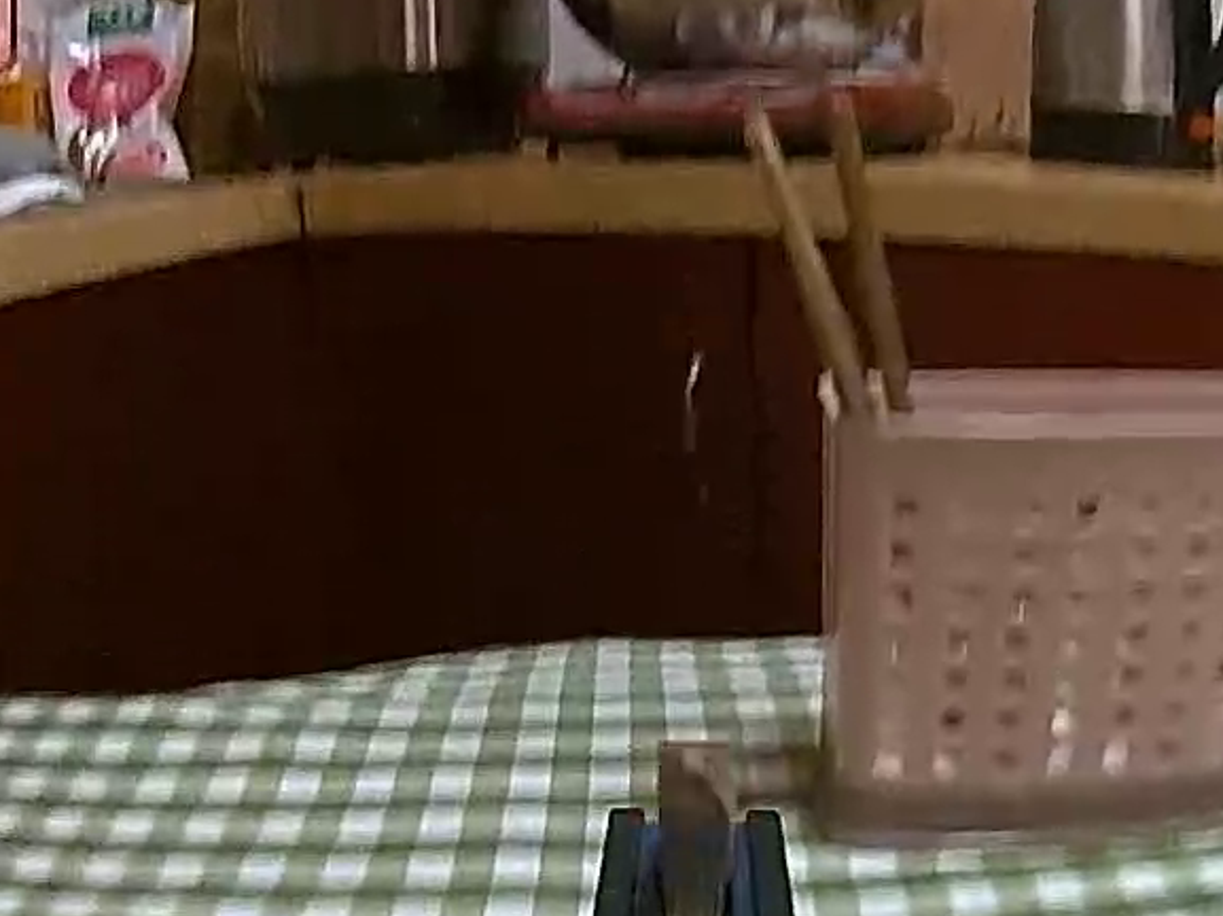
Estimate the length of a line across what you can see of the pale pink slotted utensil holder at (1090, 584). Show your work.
Actual size ≈ 15.4 cm
Edges: (1092, 372), (1092, 828)
Size in pixels = 828 − 372 = 456 px
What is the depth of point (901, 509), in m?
0.383
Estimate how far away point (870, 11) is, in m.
1.005
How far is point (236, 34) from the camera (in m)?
1.140
